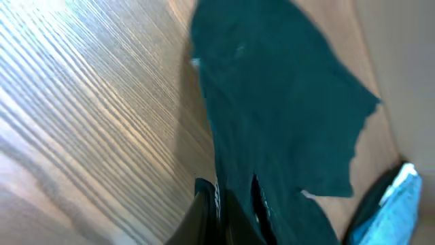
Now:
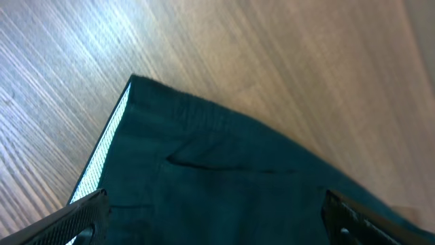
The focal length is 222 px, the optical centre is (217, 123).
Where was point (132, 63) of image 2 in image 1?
out of view
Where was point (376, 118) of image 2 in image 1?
[309, 9]
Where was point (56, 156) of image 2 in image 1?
[75, 22]
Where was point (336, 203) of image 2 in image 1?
on the gripper
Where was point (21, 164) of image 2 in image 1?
[49, 26]
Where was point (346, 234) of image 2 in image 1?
on the gripper
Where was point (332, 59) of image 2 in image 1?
out of view
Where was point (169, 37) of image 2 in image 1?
out of view
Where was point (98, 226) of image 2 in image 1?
on the gripper
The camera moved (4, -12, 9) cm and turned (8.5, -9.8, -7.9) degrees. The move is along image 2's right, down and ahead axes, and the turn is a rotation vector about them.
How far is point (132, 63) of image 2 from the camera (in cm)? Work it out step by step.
In image 1: out of view, so can't triangulate
Depth by eye ≈ 20.7 cm
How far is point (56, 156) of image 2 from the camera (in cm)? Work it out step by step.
In image 1: (75, 22)
Lens distortion: small
Corrected for the turn = (75, 22) rotated by (-8.5, 9.8, 7.9) degrees = (140, 52)
Disparity in y = 52 - 156 = -104 px
Pixels from centre = 52 - 123 = -71 px
Depth = (focal length · move down - pixels from centre · move ahead) / disparity = (222 · (-12) - (-71) · 9) / (-104) = (-2664 - (-639)) / (-104) = -2025 / (-104) = 19.5 cm
